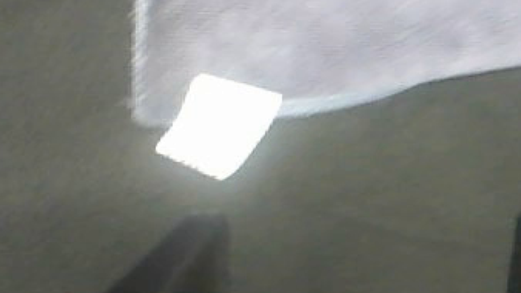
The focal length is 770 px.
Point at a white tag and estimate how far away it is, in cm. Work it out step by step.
Position in the image: (224, 117)
Endpoints: (194, 169), (241, 84)
Apparent span = √((241 − 194)² + (169 − 84)²) = 97 px
Actual span ≈ 2.8 cm
Depth = focal length × actual span ÷ apparent span = 770 × 2.8 ÷ 97 = 22.2 cm
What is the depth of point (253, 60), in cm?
22.8
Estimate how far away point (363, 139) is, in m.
0.244
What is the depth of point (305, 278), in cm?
23.8
